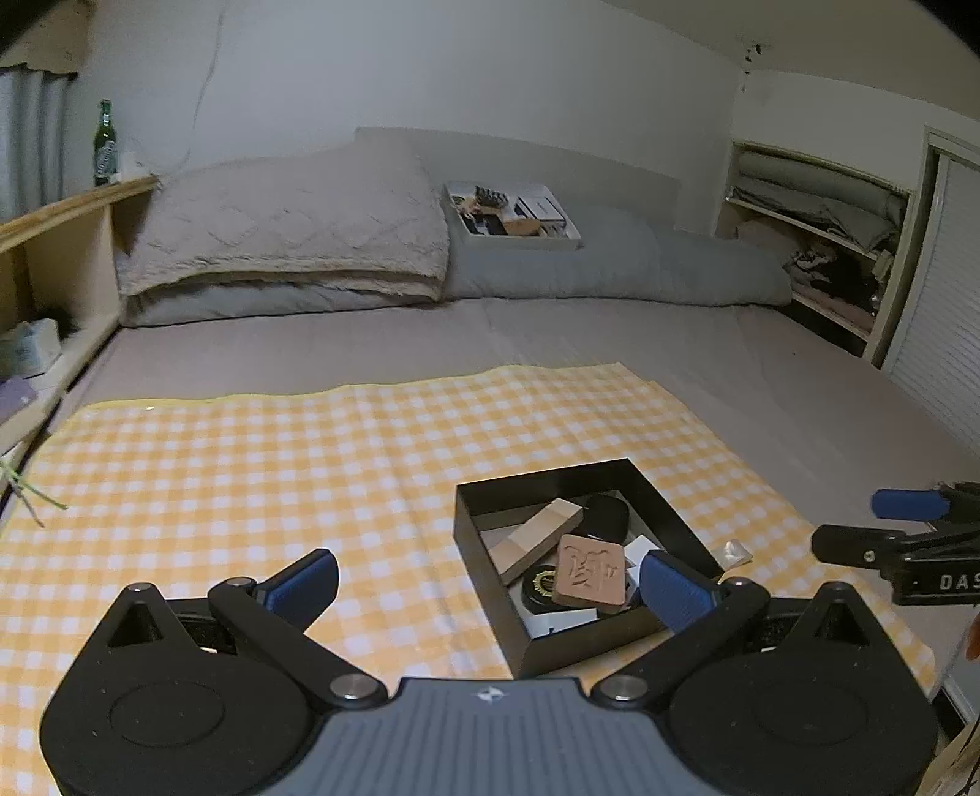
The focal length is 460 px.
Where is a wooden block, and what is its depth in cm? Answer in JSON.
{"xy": [536, 537], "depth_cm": 43.0}
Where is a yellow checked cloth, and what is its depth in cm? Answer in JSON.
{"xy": [182, 496], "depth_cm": 42.4}
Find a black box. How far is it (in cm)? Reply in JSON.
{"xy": [501, 501], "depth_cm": 45.5}
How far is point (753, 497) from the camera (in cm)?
55.6
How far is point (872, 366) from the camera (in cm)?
105.3
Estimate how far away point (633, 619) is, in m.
0.334
